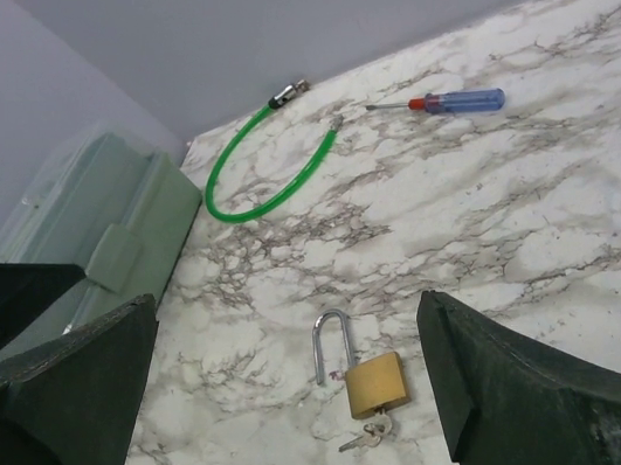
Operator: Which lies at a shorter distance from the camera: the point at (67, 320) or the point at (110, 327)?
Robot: the point at (110, 327)
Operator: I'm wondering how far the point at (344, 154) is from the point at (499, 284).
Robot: 12.3 inches
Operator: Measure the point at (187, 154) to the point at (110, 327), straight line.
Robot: 36.2 inches
